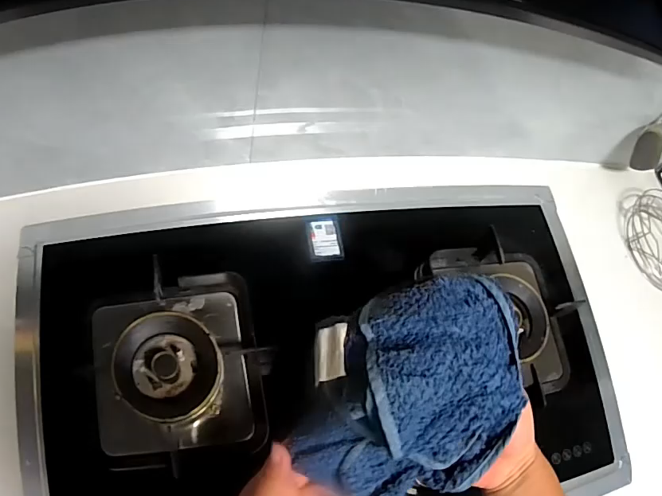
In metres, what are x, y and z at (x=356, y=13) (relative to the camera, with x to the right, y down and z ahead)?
(0.029, -0.251, 0.481)

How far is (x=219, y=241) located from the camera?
0.592m

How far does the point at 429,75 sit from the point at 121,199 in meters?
0.427

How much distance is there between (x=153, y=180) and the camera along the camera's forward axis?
633mm

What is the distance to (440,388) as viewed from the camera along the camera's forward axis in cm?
27.8

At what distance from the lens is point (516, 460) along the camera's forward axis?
0.337 meters

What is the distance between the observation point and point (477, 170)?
777 mm

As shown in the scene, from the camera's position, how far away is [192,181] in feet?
2.105

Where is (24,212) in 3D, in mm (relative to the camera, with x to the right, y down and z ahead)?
(-413, -61, 575)

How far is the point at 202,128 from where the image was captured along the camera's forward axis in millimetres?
585

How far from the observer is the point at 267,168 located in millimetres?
681

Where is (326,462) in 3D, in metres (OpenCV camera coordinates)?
(-0.003, 0.156, 0.335)

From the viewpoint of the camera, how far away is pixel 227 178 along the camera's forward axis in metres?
0.654
